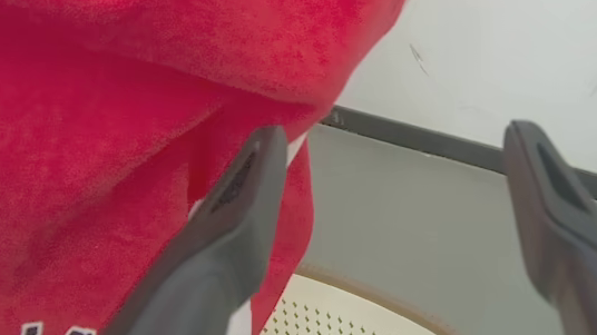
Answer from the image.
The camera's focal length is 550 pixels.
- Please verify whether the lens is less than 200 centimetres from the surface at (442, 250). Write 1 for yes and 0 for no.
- 1
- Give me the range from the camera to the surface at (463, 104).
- 85.8 centimetres
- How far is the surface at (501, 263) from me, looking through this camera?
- 77.7 centimetres
